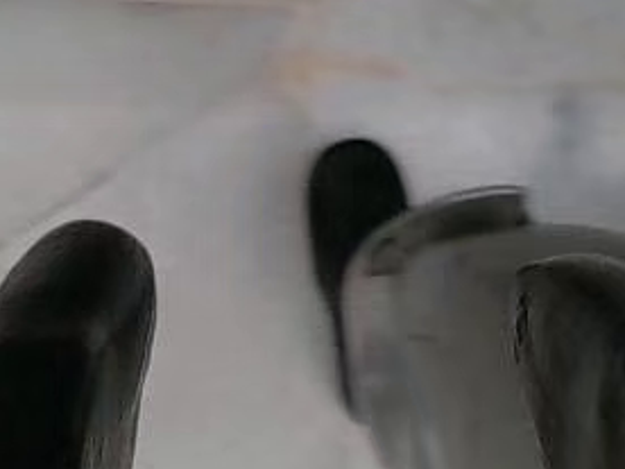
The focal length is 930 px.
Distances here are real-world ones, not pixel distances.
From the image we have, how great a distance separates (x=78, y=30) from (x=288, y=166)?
0.17 m

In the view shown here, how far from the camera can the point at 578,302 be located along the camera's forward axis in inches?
3.48

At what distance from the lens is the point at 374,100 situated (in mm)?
617

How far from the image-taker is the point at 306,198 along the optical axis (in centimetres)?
61.8

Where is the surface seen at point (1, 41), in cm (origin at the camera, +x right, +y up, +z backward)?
(-21.1, 13.0, -60.5)

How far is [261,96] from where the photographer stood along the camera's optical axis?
0.61m

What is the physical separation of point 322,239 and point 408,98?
0.11m

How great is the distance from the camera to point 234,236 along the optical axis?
0.62 meters

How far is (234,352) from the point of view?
62.7 centimetres

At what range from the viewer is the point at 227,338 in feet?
2.05

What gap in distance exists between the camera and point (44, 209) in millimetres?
615

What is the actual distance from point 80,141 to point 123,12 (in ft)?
0.30

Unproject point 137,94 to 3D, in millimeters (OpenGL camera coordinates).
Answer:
(-119, 94, -611)

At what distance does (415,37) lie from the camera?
0.61 m

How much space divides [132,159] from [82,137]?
0.122 feet

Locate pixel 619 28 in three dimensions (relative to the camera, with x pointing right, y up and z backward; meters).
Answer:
(0.204, 0.138, -0.620)
